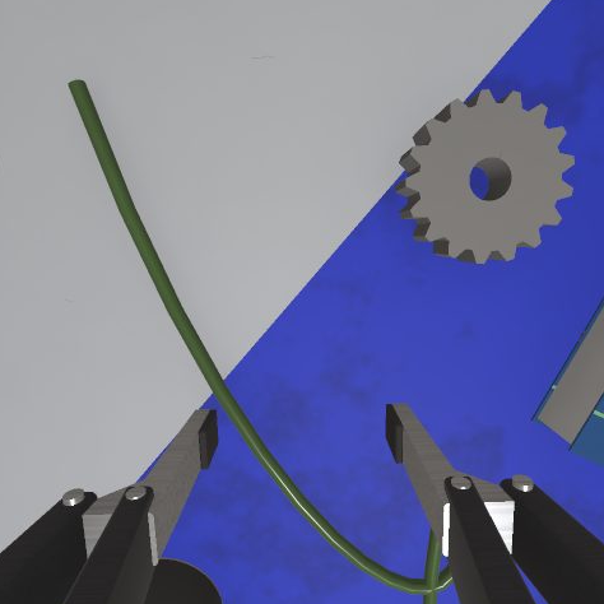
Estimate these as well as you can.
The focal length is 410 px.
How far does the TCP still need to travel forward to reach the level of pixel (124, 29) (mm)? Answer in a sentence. The along-axis distance from the fingertips to pixel (124, 29) works out to 21 mm.
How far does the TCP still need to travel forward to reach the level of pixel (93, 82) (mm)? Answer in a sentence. The along-axis distance from the fingertips to pixel (93, 82) works out to 21 mm.
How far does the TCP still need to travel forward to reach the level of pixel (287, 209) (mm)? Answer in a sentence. The along-axis distance from the fingertips to pixel (287, 209) works out to 21 mm.
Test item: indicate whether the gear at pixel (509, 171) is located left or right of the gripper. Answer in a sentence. With respect to the fingers, the gear at pixel (509, 171) is located on the right.
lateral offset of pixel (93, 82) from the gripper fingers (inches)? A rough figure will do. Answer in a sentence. The arm's lateral step to align the jaws with pixel (93, 82) is 3 in left.
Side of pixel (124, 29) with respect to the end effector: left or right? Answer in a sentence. Relative to the end effector, pixel (124, 29) falls on the left.
